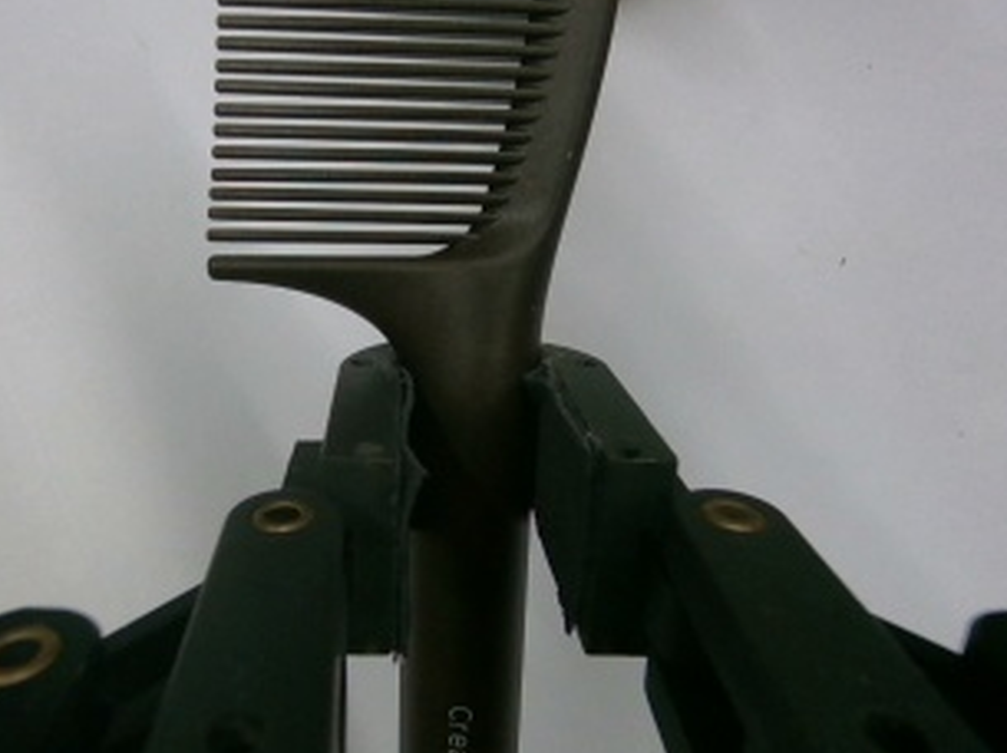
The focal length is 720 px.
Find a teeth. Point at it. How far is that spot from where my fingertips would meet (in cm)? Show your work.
Where the fingertips would meet: pixel (464, 404), depth ≈ 11.2 cm
Teeth: pixel (381, 67), depth ≈ 9.0 cm
Ahead = object depth − fingertip depth = 9.0 − 11.2 = -2.2 cm
Right of the fingertips ≈ -1.2 cm
Down from the fingertips ≈ -4.4 cm
Total distance = √(ahead² + right² + down²) = √((-2.2)² + (-1.2)² + (-4.4)²) = 5.1 cm
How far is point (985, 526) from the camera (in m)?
0.189
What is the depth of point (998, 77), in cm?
23.6
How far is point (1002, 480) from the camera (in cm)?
19.3
